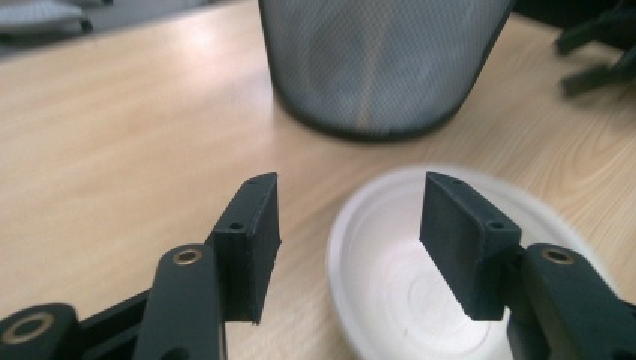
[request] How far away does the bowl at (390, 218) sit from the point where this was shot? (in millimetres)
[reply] roughly 227 mm
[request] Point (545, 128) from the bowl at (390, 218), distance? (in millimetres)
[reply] roughly 201 mm
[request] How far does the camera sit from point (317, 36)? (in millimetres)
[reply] roughly 224 mm
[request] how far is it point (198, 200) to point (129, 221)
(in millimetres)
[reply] roughly 46 mm
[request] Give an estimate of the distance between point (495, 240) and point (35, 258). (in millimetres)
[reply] roughly 253 mm
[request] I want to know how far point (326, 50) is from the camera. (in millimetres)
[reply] roughly 228 mm
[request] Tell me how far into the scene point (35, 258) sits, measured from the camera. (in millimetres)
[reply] roughly 200 mm
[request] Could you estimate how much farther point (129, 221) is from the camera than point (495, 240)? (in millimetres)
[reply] roughly 149 mm
